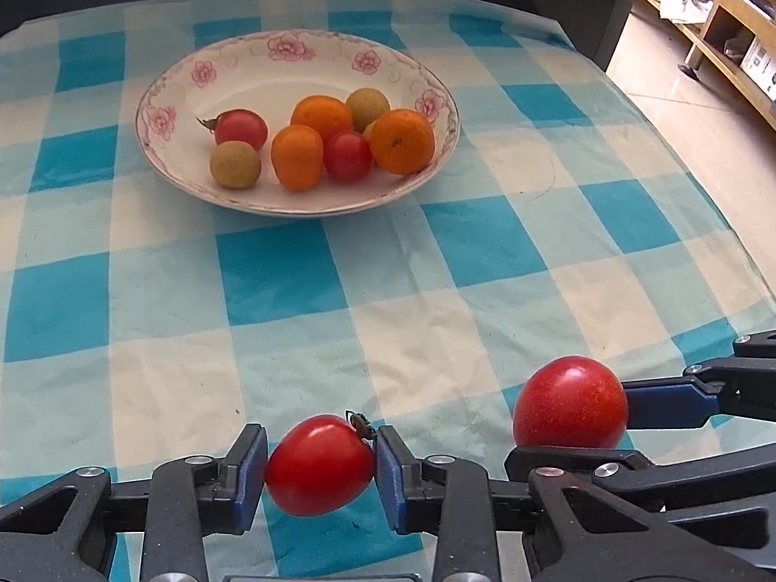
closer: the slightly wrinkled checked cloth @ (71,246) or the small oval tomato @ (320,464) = small oval tomato
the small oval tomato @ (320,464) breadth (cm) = 3
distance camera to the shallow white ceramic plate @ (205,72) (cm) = 29
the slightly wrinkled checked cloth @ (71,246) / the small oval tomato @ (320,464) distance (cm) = 18
